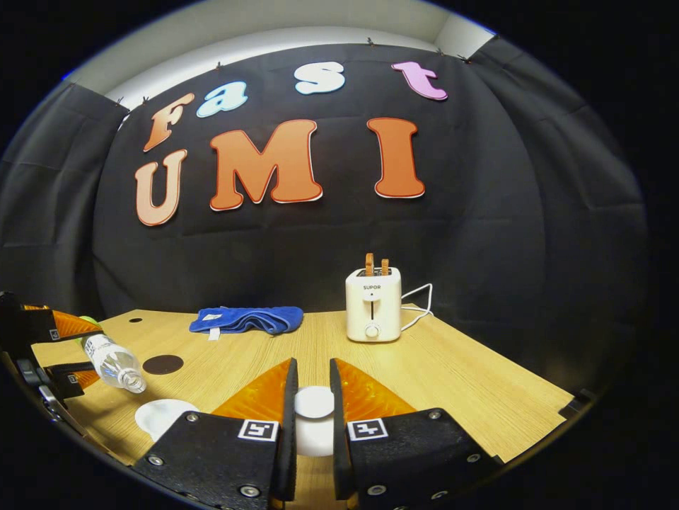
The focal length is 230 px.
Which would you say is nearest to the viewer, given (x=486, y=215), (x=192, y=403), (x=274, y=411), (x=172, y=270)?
(x=274, y=411)

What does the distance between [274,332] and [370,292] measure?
28.8 centimetres

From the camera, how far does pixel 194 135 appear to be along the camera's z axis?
635 mm

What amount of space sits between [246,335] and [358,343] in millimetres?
304

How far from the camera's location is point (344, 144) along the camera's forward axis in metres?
0.63

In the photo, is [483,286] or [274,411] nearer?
[274,411]

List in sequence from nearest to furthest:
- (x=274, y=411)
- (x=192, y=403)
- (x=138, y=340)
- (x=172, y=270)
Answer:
(x=274, y=411) → (x=192, y=403) → (x=138, y=340) → (x=172, y=270)

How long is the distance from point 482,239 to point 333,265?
0.49 metres

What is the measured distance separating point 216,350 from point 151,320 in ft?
1.39

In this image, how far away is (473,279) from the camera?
637 mm

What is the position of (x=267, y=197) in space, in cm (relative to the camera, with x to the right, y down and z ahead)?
(-21.9, -20.4, 66.0)

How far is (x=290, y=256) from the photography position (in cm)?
68.2

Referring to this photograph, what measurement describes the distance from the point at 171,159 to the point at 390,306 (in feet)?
3.15

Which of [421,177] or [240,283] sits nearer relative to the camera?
[421,177]

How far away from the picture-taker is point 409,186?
627 mm

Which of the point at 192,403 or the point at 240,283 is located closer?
the point at 192,403

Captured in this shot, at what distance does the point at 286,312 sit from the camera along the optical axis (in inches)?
25.32

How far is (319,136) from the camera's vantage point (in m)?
0.63

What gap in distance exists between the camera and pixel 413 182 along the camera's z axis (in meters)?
0.62

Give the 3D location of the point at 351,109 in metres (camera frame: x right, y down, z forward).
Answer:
(0.058, -0.547, 0.610)

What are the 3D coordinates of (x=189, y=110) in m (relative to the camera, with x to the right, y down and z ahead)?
(-0.615, -0.730, 0.628)

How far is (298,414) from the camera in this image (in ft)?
0.29

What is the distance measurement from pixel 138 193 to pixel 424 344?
1.17 metres
